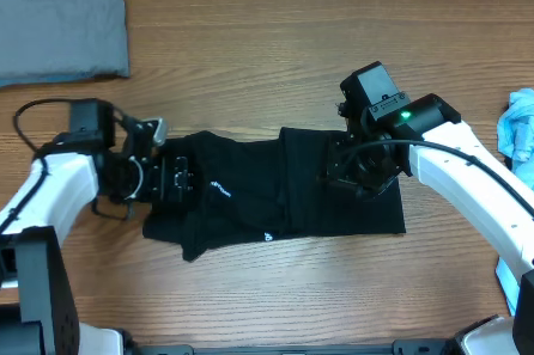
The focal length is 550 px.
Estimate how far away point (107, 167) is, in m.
0.673
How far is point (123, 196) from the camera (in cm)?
78.1
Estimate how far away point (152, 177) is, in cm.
79.9
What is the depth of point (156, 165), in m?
0.799
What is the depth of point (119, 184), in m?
0.757
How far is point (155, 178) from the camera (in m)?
0.796
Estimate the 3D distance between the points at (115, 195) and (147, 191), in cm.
5.0
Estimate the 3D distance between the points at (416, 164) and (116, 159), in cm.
41.4
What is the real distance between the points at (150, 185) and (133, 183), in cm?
3.1
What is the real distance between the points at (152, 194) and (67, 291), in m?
0.322
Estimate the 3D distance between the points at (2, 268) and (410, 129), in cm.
41.0
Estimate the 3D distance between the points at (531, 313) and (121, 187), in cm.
52.8
